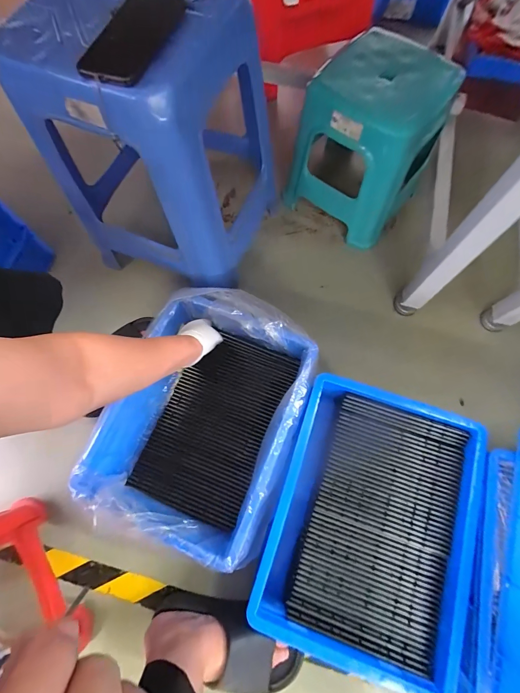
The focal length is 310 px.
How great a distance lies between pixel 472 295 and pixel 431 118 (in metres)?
0.382

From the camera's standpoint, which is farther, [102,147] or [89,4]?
[102,147]

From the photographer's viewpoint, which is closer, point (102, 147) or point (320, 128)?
point (320, 128)

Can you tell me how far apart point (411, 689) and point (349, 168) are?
1037mm

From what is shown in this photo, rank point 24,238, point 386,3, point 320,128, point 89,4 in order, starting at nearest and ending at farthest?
1. point 89,4
2. point 320,128
3. point 24,238
4. point 386,3

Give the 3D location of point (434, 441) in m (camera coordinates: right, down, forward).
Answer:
(0.312, 0.170, 0.561)

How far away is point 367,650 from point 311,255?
30.40 inches

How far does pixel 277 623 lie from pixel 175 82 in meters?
0.753

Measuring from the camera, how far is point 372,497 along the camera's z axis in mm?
536

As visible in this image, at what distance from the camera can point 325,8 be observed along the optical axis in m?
0.817

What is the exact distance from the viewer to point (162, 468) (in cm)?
61.4

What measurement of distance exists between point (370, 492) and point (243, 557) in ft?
0.772

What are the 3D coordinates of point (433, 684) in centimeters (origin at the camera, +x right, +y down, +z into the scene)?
(24.8, 48.4, 44.8)

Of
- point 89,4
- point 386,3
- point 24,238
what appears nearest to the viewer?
point 89,4

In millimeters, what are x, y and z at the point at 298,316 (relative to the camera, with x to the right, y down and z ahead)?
(88, -70, 724)

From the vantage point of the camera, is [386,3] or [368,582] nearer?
[368,582]

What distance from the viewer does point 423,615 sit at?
19.20 inches

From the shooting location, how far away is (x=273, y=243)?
810mm

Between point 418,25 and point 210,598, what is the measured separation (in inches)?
64.75

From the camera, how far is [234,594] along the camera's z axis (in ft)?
1.833

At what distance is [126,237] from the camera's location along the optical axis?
0.641 metres

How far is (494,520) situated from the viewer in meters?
0.508

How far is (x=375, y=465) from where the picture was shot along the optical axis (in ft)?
1.814
